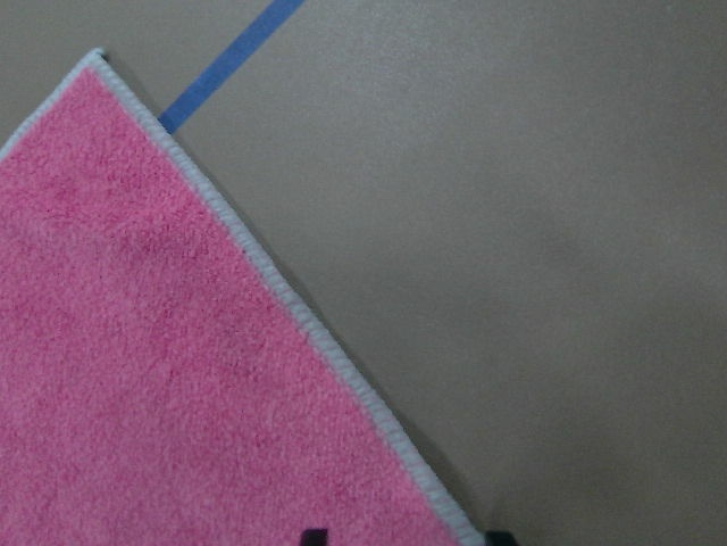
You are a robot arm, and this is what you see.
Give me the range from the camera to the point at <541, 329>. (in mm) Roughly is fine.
roughly 156 millimeters

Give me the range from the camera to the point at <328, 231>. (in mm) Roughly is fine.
roughly 179 millimeters

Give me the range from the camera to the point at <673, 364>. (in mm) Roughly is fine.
roughly 146 millimeters

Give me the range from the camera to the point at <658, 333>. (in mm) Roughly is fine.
roughly 148 millimeters

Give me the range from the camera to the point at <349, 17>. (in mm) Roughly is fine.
roughly 189 millimeters

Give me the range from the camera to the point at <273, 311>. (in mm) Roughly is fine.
roughly 177 millimeters

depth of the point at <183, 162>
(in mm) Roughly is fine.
roughly 196 millimeters

